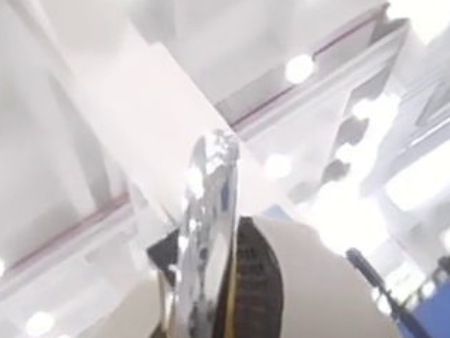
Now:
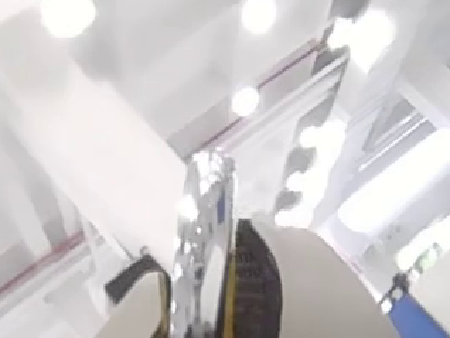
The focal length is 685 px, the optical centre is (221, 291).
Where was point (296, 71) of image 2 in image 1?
[353, 40]
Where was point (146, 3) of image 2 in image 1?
out of view
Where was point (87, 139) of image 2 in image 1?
[136, 101]
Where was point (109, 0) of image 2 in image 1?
out of view
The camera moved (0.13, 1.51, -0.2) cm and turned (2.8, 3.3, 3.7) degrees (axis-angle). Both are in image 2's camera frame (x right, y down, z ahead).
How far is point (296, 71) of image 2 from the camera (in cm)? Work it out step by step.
In image 1: (353, 40)
Lens distortion: small
With the camera's turn undone = (353, 40) rotated by (-2.8, -3.3, -3.7) degrees = (296, 73)
Disparity in y = 73 - 71 = 2 px, too small to triangulate
Estimated depth ~ 505.2 cm
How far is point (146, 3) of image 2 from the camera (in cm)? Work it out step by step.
In image 1: out of view, so can't triangulate
Estimated depth ~ 369.6 cm
